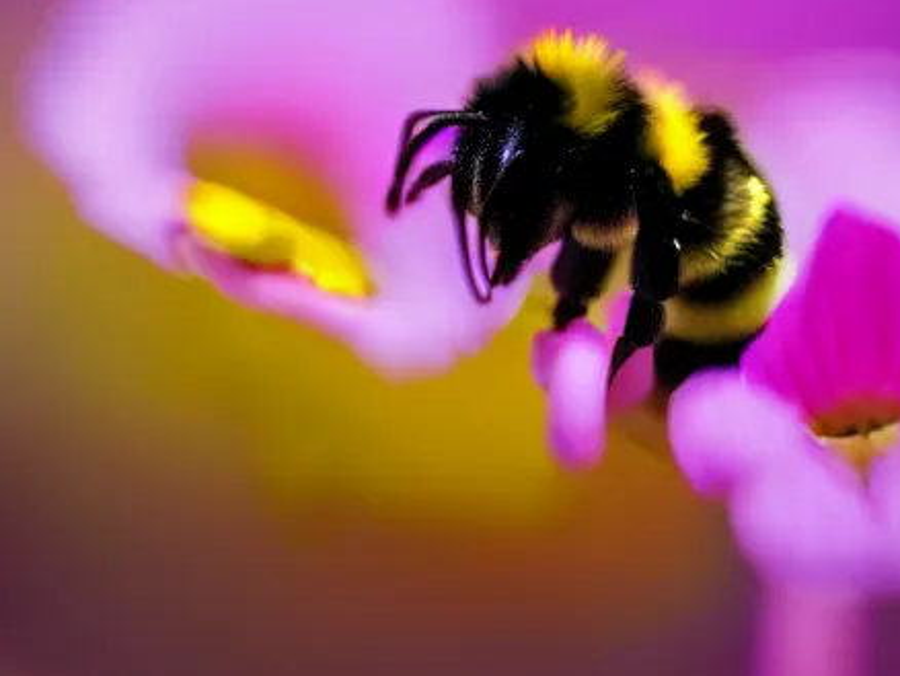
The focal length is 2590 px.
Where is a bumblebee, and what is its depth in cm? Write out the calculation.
Position in the image: (609, 200)
Edges: (428, 109), (773, 303)
Size in the image = √((773 − 428)² + (303 − 109)²) = 396 px
Actual size ≈ 1.5 cm
Distance from the camera = focal length × actual size / size in the image = 2590 × 1.5 / 396 = 9.8 cm
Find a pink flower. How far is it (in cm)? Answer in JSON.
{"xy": [268, 91], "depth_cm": 13.0}
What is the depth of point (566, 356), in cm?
10.4
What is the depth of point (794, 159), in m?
0.126
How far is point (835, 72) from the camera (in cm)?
13.1
